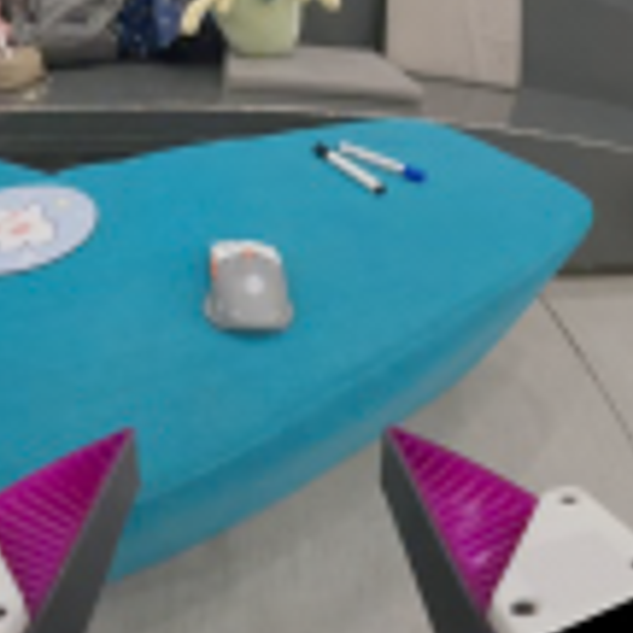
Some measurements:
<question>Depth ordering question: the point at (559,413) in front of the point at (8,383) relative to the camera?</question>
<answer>nope</answer>
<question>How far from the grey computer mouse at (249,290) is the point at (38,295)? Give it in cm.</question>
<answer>18.8cm</answer>
